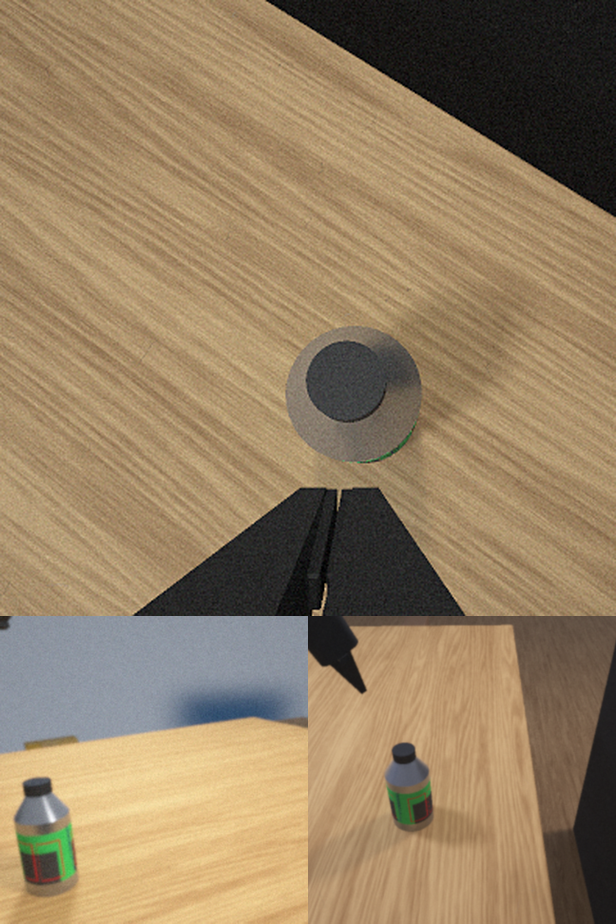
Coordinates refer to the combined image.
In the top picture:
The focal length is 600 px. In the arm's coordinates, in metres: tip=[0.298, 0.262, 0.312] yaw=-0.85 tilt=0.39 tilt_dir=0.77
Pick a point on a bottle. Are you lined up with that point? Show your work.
Bottle: at (354, 395)
Where the gripper would land: (379, 479)
Offset right in the picture ≈ -0.006 m
Offset up in the picture ≈ 0.033 m
Picture right, in the arm's axes = (cos(yaw), sin(yaw)) = (cos(-0.85), sin(-0.85)) = (0.660, -0.751)
Picture up, in the arm's axes = (-sin(yaw), cos(yaw)) = (0.751, 0.660)
Move = offset right × picture right + offset up × picture up = -0.006 × (0.660, -0.751) + 0.033 × (0.751, 0.660) = (0.021, 0.026) m
New position = tip + move = (0.298, 0.262) + (0.021, 0.026) = (0.319, 0.288) m
Distance to move = √(0.021² + 0.026²) = 0.033 m
Lined up (within 0.02 m)? 0.033 ≥ 0.02, so no
